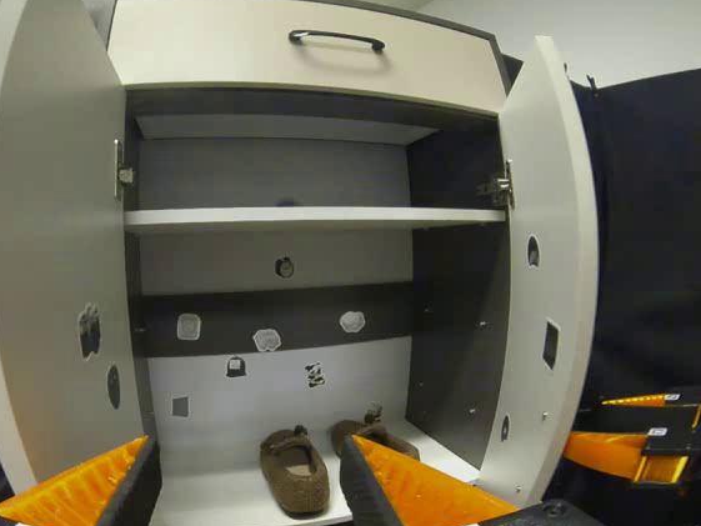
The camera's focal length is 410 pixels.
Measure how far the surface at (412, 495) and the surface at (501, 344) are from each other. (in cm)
46.3 centimeters
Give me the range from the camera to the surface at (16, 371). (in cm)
10.6 centimeters
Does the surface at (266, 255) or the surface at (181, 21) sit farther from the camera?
the surface at (266, 255)
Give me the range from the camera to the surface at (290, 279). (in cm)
65.8 centimeters
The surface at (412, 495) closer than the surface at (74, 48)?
yes
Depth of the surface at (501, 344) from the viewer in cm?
52.2 centimeters
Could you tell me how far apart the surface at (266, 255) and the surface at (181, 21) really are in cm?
42.3 centimeters
